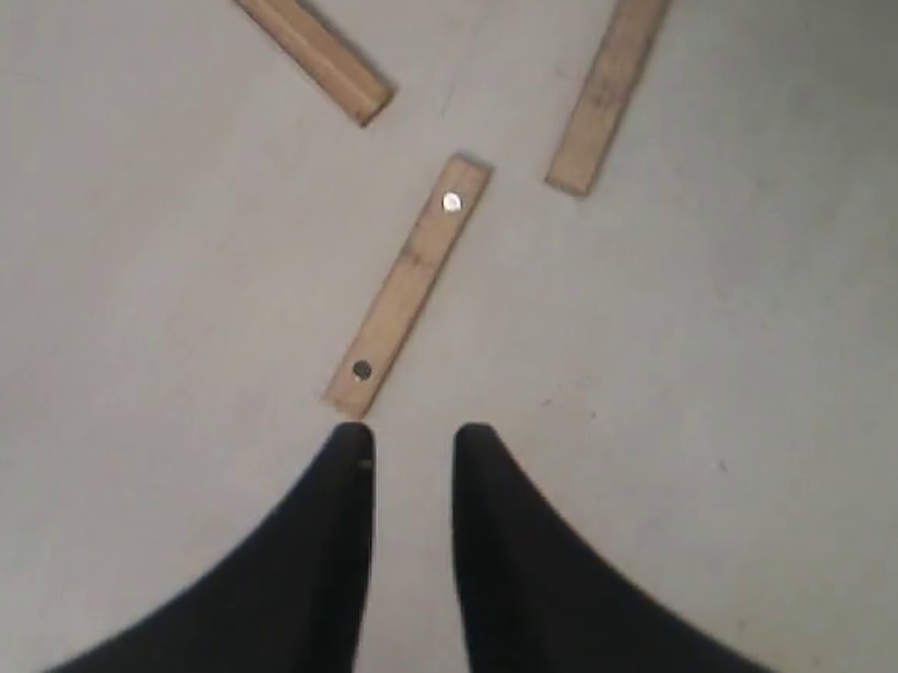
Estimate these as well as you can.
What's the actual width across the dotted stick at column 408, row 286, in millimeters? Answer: 19 mm
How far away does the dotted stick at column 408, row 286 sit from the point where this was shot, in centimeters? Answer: 30.8 cm
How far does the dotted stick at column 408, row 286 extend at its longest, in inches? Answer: 4.5 in
